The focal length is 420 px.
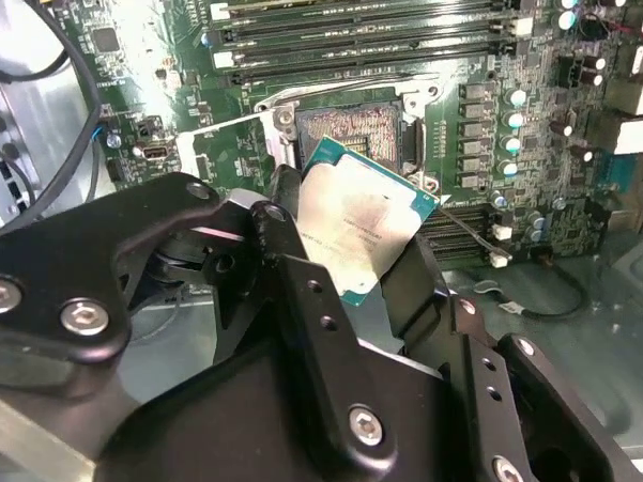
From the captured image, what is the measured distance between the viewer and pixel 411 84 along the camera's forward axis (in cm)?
23.2

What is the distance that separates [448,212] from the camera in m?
0.268

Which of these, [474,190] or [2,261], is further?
[474,190]

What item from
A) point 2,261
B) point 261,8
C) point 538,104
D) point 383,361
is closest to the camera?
point 2,261

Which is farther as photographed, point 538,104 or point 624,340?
point 538,104

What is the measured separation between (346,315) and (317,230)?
2.49 inches

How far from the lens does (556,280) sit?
0.267 metres

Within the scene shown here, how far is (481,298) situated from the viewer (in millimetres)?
269

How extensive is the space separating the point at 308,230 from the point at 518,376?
7.6cm

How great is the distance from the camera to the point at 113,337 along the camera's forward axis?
0.199ft

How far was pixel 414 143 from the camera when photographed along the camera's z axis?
247mm

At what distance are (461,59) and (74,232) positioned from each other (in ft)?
0.708

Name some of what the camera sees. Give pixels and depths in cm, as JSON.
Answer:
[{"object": "cpu", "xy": [360, 218], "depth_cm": 14.2}, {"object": "open black rectangular socket", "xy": [353, 129], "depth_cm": 24.1}]

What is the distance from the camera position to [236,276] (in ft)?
0.359

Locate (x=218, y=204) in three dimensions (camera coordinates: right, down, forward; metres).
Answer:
(-0.026, -0.009, 0.106)

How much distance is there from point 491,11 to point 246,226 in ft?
0.603

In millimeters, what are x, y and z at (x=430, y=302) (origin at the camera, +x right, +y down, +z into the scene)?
(33, 19, 126)

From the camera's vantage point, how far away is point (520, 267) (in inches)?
11.27
